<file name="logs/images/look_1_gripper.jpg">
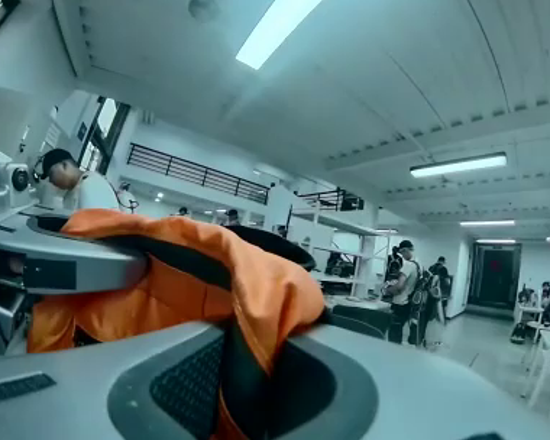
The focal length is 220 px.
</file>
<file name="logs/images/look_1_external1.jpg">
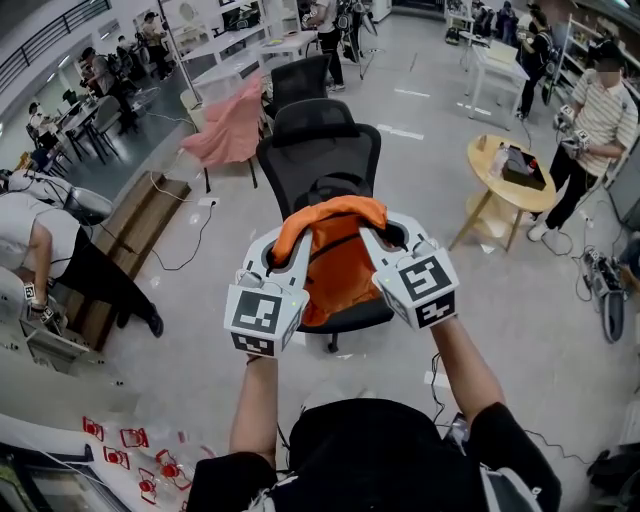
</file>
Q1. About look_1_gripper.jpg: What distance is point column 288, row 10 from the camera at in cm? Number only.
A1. 89

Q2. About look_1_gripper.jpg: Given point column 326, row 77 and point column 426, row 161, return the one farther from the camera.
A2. point column 426, row 161

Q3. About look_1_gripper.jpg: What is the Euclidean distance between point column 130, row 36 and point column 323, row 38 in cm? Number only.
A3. 180

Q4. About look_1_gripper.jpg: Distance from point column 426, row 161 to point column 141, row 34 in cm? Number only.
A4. 391

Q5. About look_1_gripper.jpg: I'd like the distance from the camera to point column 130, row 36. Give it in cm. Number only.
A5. 142

